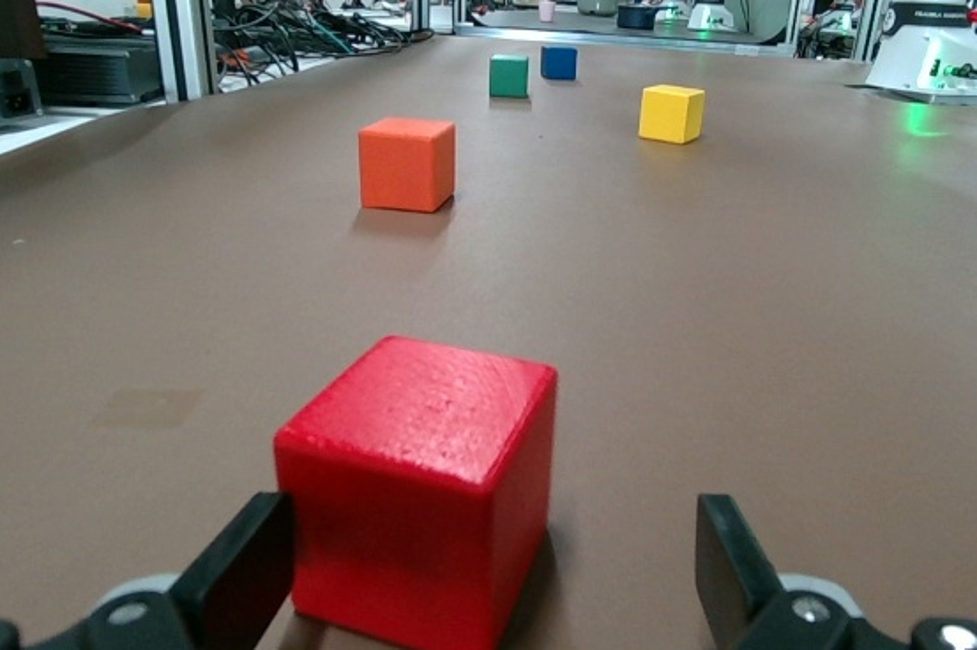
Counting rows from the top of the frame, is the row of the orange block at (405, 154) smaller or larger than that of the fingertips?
Smaller.

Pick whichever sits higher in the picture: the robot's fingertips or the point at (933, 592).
The robot's fingertips.

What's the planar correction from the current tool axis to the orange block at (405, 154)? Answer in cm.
Left 7.2 centimetres, up 9.8 centimetres.

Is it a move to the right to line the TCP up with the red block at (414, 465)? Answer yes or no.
No.

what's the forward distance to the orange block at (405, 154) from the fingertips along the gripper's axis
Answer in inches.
10.3 inches.

